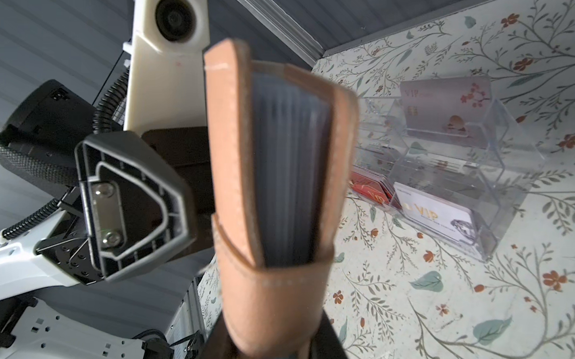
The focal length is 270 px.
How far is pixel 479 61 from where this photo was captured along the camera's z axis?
13.86 inches

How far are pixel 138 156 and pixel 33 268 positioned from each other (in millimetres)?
251

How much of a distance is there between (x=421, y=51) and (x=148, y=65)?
1.460ft

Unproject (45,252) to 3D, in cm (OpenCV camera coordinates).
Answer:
(-21.8, 6.1, 23.5)

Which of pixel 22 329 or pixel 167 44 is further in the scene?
pixel 22 329

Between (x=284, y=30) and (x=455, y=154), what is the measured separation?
0.65m

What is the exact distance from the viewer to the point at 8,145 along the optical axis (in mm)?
168

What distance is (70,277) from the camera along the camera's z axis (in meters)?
0.25

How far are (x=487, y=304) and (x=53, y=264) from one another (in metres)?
0.39

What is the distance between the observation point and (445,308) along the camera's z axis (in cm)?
27.0

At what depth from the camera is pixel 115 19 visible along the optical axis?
59.5 cm

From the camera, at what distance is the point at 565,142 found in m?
0.25

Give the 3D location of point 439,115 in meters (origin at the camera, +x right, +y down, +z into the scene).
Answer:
(0.139, -0.056, 0.255)

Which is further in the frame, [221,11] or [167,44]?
[221,11]

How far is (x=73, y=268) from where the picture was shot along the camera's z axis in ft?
0.79

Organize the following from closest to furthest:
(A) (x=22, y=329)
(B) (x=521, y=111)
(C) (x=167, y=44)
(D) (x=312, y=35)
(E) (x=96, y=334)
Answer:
1. (C) (x=167, y=44)
2. (B) (x=521, y=111)
3. (A) (x=22, y=329)
4. (E) (x=96, y=334)
5. (D) (x=312, y=35)

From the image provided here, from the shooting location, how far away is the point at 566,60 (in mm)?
276

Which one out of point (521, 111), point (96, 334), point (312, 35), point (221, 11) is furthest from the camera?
point (312, 35)

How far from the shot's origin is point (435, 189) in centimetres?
26.7

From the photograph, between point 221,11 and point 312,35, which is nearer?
point 221,11

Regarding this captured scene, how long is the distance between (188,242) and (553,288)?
0.899ft

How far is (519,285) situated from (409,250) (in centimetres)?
10.0

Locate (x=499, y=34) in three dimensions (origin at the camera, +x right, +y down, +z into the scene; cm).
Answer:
(26.3, -17.0, 34.5)
